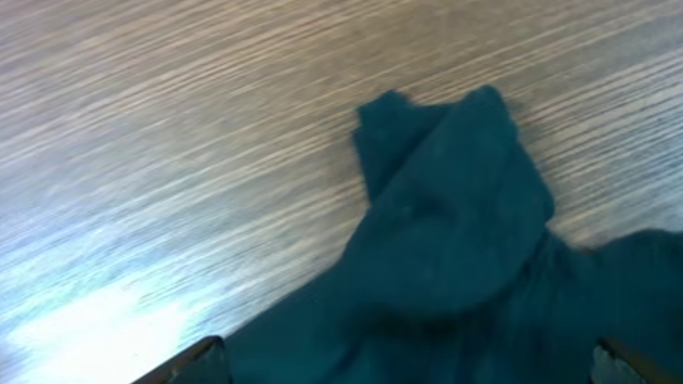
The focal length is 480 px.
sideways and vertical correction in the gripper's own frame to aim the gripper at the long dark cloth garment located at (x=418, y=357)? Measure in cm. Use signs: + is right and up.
(0.2, -4.4)
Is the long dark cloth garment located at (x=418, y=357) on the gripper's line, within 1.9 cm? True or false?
False.
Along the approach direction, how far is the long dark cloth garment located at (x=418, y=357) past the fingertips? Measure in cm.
4.5
